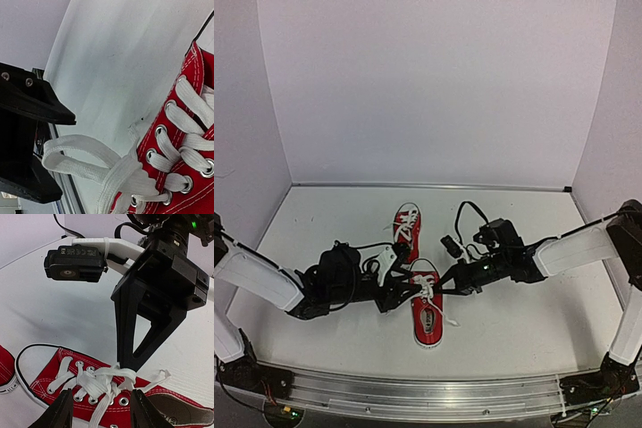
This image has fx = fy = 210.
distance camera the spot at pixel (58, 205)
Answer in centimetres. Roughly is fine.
35 cm
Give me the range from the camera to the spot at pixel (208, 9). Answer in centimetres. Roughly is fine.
15 cm
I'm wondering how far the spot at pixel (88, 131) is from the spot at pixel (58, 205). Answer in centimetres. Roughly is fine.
17 cm
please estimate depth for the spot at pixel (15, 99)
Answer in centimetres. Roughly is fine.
11 cm
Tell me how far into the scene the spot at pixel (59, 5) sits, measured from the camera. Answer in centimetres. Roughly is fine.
53 cm
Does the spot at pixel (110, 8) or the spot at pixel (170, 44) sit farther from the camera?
The spot at pixel (110, 8)
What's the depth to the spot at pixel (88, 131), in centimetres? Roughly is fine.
31 cm
